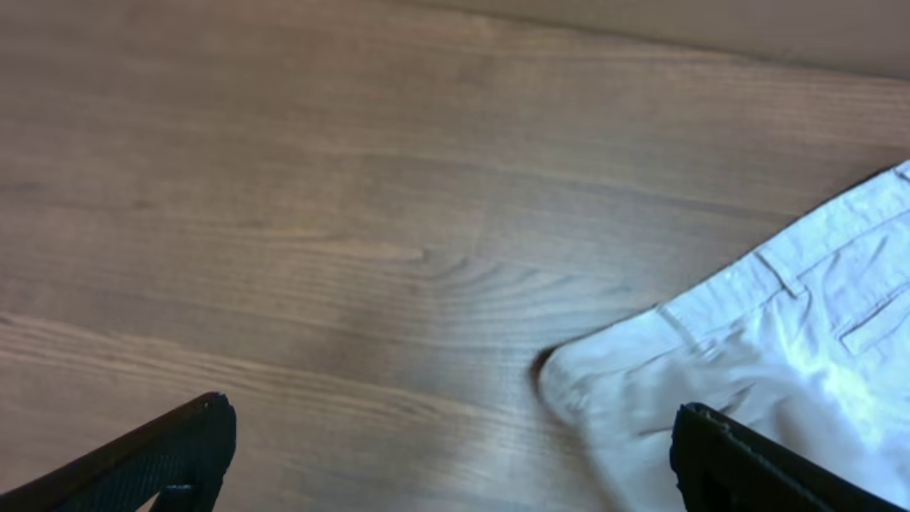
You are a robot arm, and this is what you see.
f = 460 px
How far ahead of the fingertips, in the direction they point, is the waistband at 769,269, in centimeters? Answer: 29.6 centimeters forward.
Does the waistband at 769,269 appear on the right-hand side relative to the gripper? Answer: Yep
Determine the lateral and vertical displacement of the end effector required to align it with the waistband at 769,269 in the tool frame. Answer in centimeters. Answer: 28.2 centimeters right; 11.9 centimeters down.
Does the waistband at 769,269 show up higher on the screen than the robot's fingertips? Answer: Yep.
